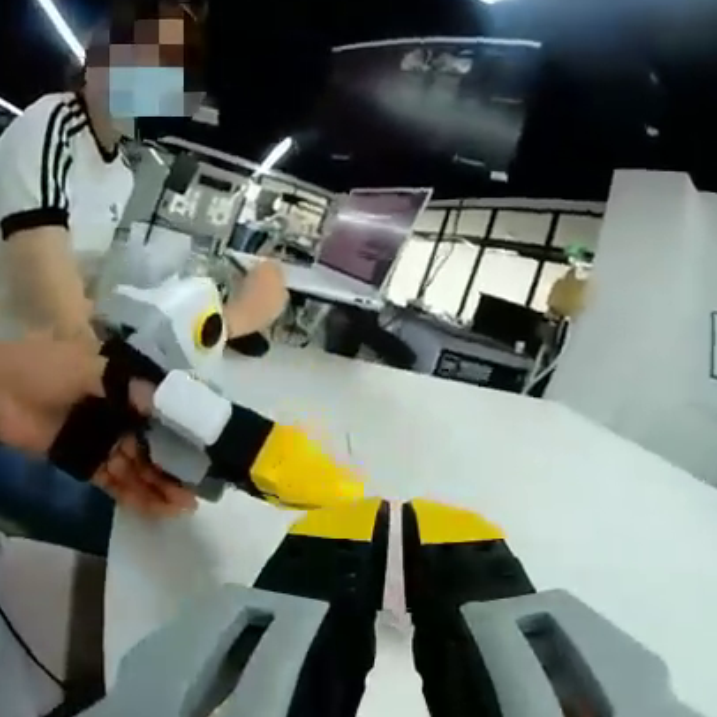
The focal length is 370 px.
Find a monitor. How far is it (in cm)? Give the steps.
Location: (369, 228)
Edges: (346, 272), (389, 189)
Span in pixels = sqrt((389 - 346)^2 + (272 - 189)^2) = 93 px
Actual span ≈ 21.7 cm
Distance = focal length * actual span / span in pixels = 370 * 21.7 / 93 = 86.3 cm
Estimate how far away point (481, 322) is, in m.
4.148
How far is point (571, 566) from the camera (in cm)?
26.6
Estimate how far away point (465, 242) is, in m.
4.955
